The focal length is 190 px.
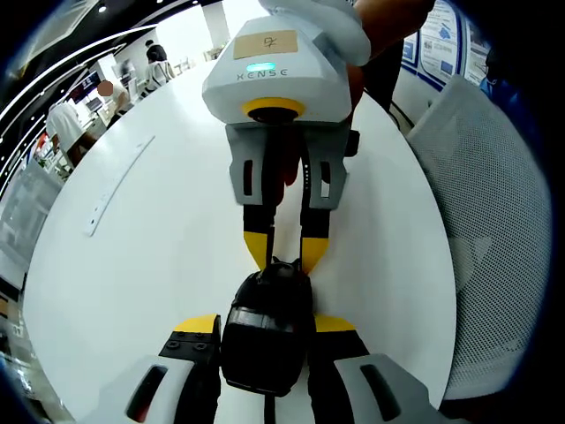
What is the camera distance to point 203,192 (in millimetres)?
235

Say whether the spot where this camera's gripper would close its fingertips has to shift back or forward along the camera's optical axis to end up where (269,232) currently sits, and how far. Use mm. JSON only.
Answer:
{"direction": "forward", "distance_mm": 40}

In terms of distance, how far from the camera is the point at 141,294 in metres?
0.169

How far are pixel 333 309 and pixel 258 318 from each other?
9.7cm

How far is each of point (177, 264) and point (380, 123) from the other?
418mm

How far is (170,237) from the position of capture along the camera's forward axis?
8.05 inches

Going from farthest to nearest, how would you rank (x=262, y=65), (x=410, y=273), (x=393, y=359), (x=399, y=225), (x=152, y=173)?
(x=152, y=173) > (x=399, y=225) > (x=410, y=273) > (x=393, y=359) > (x=262, y=65)

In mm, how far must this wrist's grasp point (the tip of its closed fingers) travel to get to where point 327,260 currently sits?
78

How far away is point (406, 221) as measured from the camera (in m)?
0.179

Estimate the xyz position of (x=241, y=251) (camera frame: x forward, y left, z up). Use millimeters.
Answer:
(186, 30, -29)

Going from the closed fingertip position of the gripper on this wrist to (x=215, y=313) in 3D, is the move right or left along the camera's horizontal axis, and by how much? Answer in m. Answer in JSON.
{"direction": "left", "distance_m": 0.056}

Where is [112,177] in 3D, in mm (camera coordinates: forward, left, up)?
(310, 369, 104)

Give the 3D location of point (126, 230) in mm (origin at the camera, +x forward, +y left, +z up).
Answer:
(221, 218, -11)

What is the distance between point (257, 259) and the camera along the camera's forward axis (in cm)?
16.2

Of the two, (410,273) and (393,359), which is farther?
(410,273)

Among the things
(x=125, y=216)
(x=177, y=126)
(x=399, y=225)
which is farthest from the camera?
(x=177, y=126)

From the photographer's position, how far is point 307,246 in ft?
0.483

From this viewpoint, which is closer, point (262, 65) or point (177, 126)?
point (262, 65)

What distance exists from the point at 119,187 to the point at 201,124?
0.718ft

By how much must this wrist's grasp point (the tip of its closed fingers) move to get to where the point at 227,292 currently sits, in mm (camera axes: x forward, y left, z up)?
(50, 45, -7)

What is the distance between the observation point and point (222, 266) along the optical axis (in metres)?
0.180

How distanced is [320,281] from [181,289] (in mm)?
139

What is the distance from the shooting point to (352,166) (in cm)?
23.0

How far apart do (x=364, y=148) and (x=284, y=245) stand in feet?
0.652

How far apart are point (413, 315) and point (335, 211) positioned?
0.468 feet

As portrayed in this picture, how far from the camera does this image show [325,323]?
8.8cm

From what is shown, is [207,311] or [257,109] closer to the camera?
[257,109]
